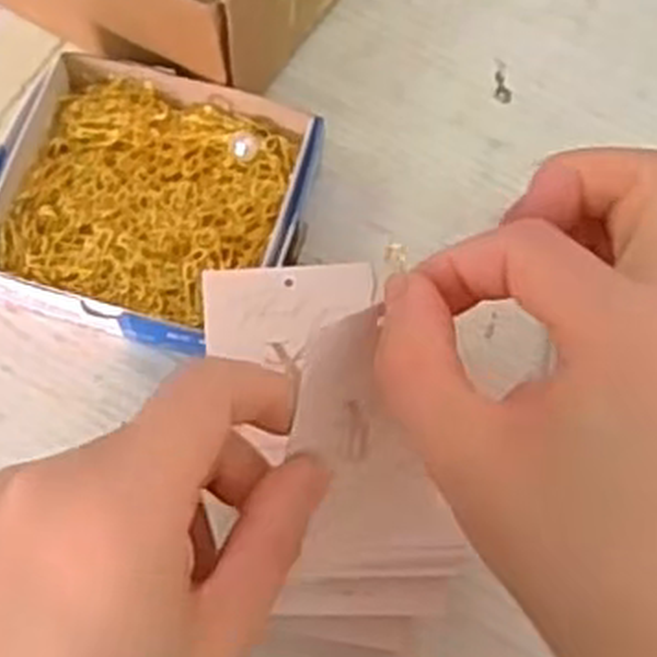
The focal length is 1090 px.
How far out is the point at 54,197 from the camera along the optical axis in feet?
1.34

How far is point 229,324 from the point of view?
0.37 m

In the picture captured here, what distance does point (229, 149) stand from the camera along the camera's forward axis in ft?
1.38

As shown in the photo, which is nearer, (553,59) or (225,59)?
(225,59)

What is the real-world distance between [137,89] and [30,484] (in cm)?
22.6

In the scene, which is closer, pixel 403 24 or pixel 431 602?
pixel 431 602

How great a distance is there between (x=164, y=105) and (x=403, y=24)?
11.4 centimetres

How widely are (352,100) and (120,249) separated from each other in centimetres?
11.9

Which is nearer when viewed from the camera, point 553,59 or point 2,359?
point 2,359

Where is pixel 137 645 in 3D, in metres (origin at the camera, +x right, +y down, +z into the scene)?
(-0.041, 0.067, 0.232)

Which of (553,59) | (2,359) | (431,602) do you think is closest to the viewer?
(431,602)

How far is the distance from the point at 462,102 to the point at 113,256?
0.16 metres

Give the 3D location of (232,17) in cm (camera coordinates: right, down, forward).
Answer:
(-3.4, -11.0, 37.9)

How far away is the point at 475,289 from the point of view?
0.880 ft

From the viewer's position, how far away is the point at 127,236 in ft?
1.33

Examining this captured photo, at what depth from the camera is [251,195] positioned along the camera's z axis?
414mm

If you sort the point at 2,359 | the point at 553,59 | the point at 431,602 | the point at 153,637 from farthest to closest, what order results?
the point at 553,59, the point at 2,359, the point at 431,602, the point at 153,637

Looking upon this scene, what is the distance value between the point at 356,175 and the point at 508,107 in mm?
74

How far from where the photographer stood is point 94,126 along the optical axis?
0.42 metres

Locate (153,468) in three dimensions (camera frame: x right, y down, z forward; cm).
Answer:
(-3.7, 3.0, 23.3)

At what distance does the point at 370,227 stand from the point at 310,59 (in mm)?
86

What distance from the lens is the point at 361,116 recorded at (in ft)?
1.47

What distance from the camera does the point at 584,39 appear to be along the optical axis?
465mm
